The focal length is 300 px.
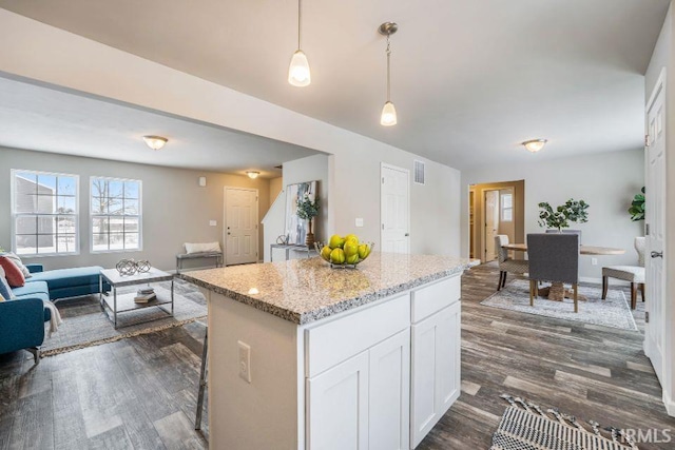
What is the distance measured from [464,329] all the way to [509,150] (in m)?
3.66

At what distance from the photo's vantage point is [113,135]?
4199 mm

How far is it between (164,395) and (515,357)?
8.84 feet

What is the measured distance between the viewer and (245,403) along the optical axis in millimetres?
1144

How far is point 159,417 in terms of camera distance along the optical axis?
1772 mm

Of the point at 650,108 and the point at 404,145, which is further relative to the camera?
the point at 404,145

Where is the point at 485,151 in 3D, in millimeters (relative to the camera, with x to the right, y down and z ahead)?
(2658, -1324, 5359)

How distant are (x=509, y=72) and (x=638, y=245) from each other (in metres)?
3.63

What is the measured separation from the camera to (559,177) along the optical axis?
19.5 ft

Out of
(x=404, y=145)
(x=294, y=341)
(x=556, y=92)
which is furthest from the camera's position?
(x=404, y=145)

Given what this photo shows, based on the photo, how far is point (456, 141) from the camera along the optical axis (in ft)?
15.6

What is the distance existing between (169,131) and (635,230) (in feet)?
25.4

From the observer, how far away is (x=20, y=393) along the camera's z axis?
2.00 m

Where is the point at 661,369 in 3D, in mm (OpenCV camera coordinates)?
(2209, 984, 2035)

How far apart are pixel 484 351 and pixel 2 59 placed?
13.1 feet

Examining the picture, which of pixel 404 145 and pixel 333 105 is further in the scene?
pixel 404 145

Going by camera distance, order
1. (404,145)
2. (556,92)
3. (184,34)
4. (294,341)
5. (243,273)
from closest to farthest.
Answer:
1. (294,341)
2. (243,273)
3. (184,34)
4. (556,92)
5. (404,145)

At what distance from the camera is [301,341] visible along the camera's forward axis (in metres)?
0.91

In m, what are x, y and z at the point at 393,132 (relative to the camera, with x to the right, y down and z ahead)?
(0.80, -1.31, 4.22)

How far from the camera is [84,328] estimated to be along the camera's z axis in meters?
3.20

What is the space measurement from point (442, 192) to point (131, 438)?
6309mm

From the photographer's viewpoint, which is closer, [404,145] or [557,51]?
[557,51]

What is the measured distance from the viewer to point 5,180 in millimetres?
4840
